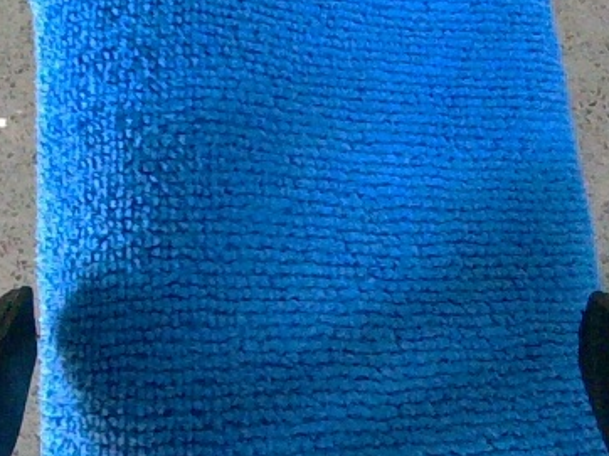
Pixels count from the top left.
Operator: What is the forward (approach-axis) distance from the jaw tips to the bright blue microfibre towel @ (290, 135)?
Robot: 2.3 cm
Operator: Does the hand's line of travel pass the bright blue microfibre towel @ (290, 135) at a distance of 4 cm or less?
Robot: yes
